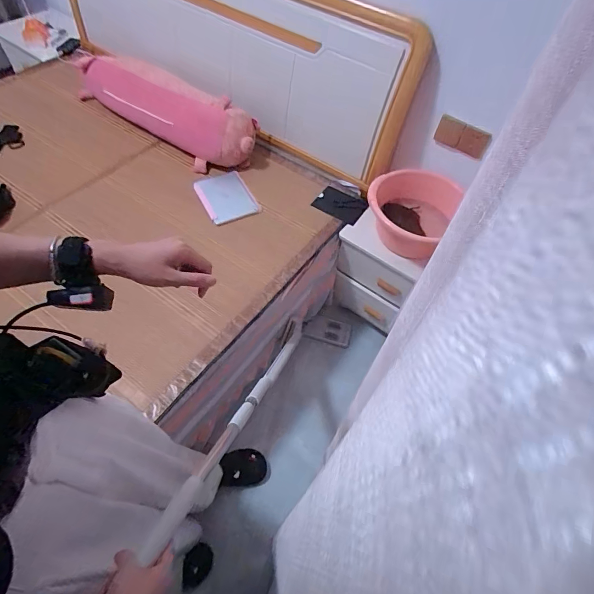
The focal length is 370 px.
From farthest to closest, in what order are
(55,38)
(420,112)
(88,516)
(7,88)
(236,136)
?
(55,38) > (7,88) > (236,136) > (420,112) > (88,516)

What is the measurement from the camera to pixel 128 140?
1.63 metres

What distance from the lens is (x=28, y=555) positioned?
38.8 centimetres

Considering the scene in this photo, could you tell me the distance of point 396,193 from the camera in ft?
4.57

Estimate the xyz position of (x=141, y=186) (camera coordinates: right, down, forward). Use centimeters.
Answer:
(-61.5, -43.6, 148.2)

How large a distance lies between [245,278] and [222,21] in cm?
99.9

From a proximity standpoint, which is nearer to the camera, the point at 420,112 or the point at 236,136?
the point at 420,112

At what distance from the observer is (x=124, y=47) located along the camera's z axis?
174.8cm

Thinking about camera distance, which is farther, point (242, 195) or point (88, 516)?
point (242, 195)

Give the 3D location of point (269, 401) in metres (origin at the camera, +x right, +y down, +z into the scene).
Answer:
(-0.107, 0.409, 1.468)

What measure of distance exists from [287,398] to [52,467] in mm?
1103

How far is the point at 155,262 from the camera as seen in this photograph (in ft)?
1.55

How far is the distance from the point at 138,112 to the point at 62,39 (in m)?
1.01

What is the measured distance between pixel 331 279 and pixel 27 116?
1553 millimetres

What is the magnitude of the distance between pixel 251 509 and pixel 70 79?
6.507 feet

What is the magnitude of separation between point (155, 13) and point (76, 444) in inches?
69.30

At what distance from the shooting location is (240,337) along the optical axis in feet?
3.72

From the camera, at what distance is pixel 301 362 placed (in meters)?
1.55

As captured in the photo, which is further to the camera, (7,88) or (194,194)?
(7,88)

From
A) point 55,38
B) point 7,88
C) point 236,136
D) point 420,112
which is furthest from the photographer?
point 55,38

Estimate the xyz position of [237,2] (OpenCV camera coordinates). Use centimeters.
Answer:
(-21.6, -107.8, 136.9)

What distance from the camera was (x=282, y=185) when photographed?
57.87 inches

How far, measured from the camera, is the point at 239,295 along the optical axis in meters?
1.17
